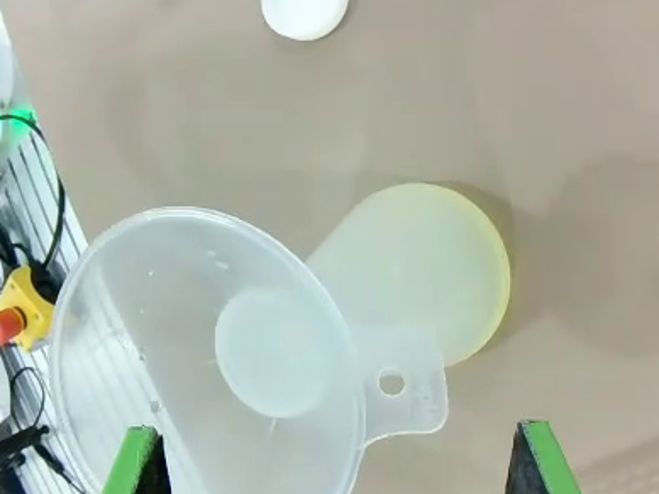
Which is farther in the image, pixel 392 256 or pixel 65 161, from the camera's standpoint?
pixel 65 161

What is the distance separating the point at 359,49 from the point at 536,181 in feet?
0.42

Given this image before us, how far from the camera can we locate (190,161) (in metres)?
0.41

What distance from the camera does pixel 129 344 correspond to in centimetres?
18.2

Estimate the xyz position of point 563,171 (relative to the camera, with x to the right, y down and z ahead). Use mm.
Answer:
(123, -41, 307)

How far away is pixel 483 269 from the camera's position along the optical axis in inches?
12.88

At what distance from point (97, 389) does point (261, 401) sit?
0.06 m

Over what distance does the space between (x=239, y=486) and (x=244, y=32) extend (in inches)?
11.69

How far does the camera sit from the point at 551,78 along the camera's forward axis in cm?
30.4

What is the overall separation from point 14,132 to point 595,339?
69.6cm

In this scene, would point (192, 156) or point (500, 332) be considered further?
point (192, 156)

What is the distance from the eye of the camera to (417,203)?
33.9cm

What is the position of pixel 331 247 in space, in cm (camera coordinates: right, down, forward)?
(0.1, 0.0, 37.1)

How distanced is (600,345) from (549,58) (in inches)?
6.14

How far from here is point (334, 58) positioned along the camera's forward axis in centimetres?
35.7

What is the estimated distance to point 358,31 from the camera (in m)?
0.35

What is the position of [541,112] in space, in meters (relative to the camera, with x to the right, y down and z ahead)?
(0.112, -0.072, 0.309)

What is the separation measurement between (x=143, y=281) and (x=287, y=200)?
215 mm

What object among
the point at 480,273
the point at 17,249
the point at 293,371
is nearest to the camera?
the point at 293,371

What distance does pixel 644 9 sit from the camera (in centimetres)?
27.5

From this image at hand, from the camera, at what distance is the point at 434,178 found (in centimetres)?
34.0

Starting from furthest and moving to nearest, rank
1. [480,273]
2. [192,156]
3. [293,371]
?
[192,156]
[480,273]
[293,371]

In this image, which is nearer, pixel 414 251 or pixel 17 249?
pixel 414 251
